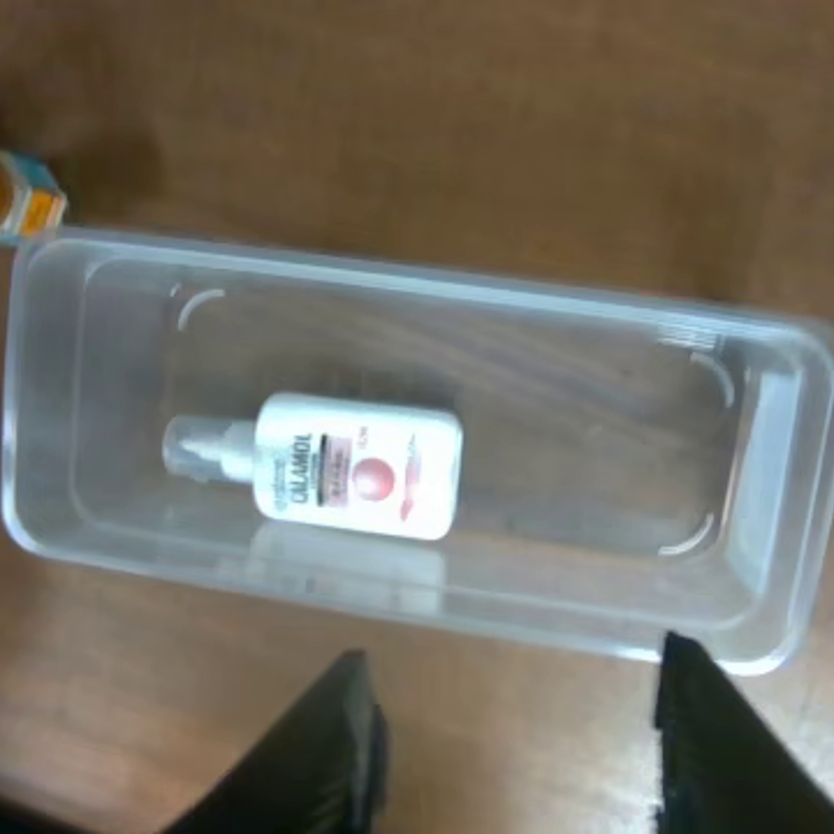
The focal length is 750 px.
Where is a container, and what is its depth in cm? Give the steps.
Position in the image: (784, 533)
Endpoints: (2, 387), (833, 505)
Apparent span = √((833 - 2)² + (505 - 387)²) = 839 px
Actual span ≈ 32.9 cm
Depth = focal length · actual span / apparent span = 750 · 32.9 / 839 = 29.4 cm
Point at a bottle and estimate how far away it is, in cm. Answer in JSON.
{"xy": [339, 464], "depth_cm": 35.6}
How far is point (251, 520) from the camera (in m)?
0.401
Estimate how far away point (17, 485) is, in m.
0.311
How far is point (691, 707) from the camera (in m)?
0.077
